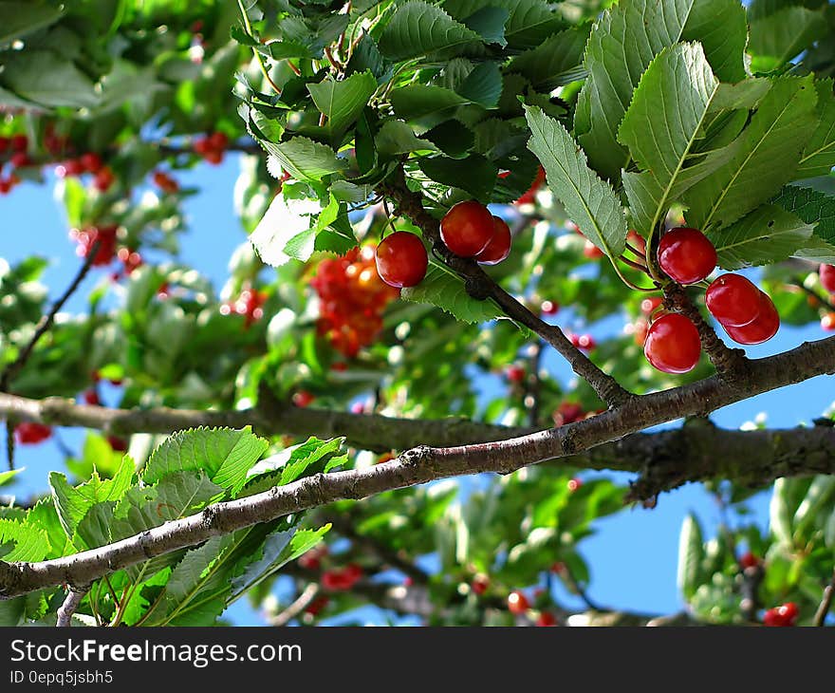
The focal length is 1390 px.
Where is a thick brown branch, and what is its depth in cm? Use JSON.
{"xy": [498, 293], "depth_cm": 54.6}
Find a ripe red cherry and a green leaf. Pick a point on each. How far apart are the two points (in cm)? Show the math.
Ripe red cherry: pixel (673, 344), depth: about 50.5 cm
Green leaf: pixel (665, 131), depth: about 47.8 cm
Offset across the image: about 7.4 cm
Depth offset = 50.5 - 47.8 = 2.7 cm
Total distance = sqrt(offset across the image^2 + depth offset^2) = sqrt(7.4^2 + 2.7^2) = 7.9 cm
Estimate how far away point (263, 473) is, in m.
0.546
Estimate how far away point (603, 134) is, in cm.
50.5
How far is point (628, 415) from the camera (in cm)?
48.8
